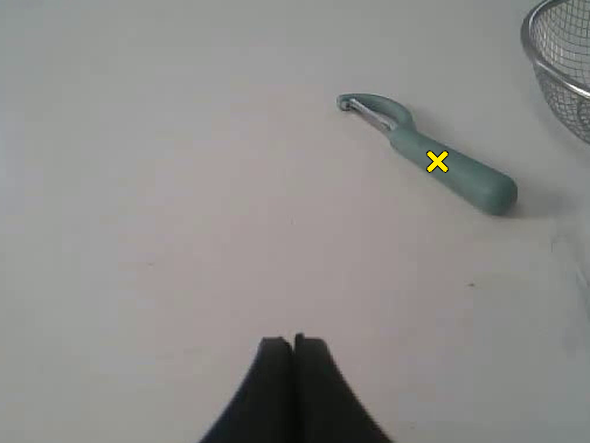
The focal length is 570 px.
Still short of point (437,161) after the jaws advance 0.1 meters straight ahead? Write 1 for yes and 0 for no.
1
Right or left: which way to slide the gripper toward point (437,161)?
Right
